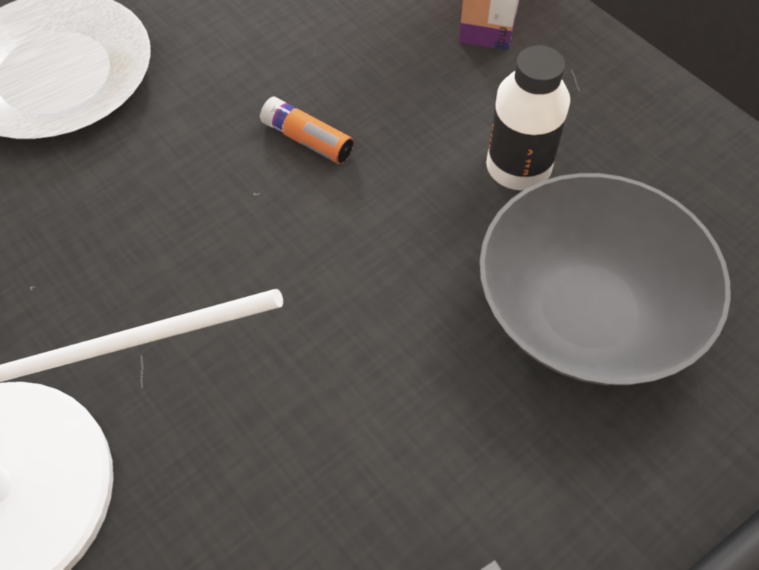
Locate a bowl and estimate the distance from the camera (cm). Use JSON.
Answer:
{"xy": [605, 279], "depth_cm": 57.0}

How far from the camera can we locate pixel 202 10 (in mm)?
711

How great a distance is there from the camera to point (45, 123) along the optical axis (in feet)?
2.073

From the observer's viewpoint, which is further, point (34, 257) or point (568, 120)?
point (568, 120)

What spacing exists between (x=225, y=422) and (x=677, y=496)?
270 mm

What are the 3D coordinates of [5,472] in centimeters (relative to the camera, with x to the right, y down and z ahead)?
(-21.0, 10.5, 48.5)

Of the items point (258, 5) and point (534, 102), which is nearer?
point (534, 102)

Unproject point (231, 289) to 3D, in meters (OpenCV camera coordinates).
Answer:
(-0.098, 0.003, 0.572)

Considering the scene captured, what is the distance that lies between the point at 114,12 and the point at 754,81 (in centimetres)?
76.5

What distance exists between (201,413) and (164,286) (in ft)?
0.320

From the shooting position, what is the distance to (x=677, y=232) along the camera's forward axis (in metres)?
0.554

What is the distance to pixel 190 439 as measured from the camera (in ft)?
1.698

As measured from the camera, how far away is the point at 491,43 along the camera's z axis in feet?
2.238

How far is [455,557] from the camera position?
481 millimetres

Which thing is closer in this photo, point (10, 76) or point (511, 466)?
point (511, 466)

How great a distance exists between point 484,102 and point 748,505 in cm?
33.8

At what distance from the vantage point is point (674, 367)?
49.2 centimetres

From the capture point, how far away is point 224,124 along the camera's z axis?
646 mm
